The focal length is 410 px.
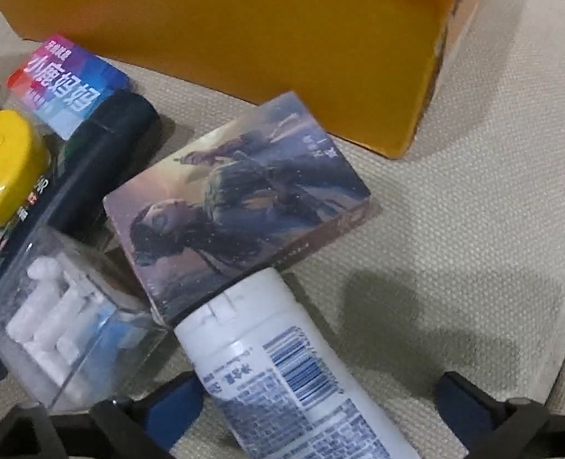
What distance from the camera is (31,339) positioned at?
12.4 cm

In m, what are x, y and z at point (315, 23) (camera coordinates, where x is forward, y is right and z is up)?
(0.135, 0.010, 0.073)

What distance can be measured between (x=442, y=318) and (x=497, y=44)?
18.7cm

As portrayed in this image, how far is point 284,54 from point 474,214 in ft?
0.362

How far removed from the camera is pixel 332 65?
5.91 inches

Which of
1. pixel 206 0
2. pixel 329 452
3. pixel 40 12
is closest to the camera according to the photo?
pixel 329 452

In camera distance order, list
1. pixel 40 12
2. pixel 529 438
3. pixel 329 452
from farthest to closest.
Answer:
pixel 40 12, pixel 329 452, pixel 529 438

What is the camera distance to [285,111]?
167 millimetres

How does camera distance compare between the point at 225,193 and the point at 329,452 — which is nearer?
the point at 329,452

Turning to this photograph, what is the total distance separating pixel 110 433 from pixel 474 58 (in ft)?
0.847

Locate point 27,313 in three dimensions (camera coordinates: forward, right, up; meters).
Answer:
(0.127, -0.092, -0.026)

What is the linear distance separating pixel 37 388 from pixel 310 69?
0.504ft

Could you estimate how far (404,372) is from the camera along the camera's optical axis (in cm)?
15.5

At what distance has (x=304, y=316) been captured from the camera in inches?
5.51

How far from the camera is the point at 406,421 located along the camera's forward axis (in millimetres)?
147

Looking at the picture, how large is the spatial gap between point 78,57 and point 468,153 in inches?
8.69

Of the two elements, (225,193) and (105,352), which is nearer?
(105,352)

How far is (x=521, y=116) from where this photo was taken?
7.97 inches

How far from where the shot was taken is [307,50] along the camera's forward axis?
0.149 metres

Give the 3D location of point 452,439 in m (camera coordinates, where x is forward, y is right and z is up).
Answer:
(0.142, 0.067, -0.084)

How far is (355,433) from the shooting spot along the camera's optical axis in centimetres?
12.0

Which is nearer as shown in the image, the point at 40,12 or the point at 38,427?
the point at 38,427

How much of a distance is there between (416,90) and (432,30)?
1.15 inches
